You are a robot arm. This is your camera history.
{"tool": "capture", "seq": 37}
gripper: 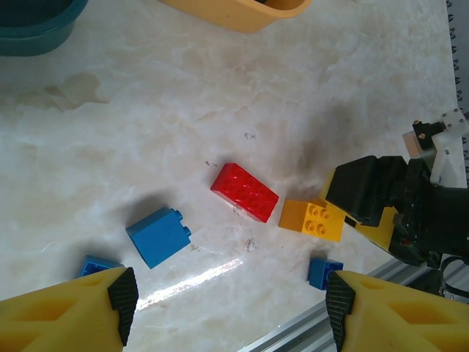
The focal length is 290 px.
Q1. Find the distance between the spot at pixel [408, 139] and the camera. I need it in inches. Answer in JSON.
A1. {"estimate_in": 11.2}

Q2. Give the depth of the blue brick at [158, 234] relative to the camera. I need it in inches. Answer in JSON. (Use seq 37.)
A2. {"estimate_in": 9.0}

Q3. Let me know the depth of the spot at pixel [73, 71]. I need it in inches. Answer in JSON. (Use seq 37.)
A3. {"estimate_in": 8.9}

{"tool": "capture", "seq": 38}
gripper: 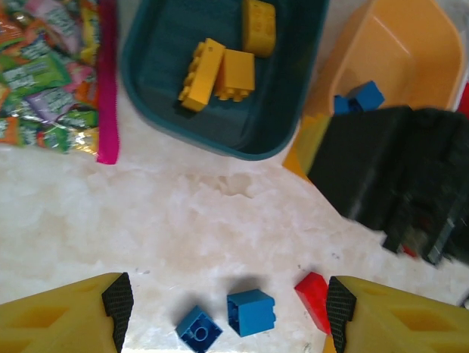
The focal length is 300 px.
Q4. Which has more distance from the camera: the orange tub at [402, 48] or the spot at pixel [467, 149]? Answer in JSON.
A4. {"estimate": "orange tub at [402, 48]"}

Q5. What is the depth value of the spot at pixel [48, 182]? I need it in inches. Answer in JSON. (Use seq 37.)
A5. {"estimate_in": 8.6}

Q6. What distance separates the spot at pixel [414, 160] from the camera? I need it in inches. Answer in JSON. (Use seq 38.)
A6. {"estimate_in": 5.3}

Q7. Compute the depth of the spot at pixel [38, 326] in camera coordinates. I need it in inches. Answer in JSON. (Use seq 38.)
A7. {"estimate_in": 2.7}

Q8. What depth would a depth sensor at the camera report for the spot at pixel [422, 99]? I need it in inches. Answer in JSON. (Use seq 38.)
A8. {"estimate_in": 16.5}

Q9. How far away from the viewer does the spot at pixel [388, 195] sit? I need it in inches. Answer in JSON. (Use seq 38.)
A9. {"estimate_in": 5.4}

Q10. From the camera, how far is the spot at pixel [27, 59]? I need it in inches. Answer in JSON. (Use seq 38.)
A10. {"estimate_in": 8.7}

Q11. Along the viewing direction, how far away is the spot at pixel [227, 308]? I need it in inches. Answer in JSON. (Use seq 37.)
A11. {"estimate_in": 11.5}

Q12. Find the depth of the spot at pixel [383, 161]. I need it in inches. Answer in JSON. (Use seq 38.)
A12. {"estimate_in": 5.5}

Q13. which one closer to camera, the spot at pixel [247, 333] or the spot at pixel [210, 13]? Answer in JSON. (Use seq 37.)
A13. {"estimate": "spot at pixel [210, 13]"}

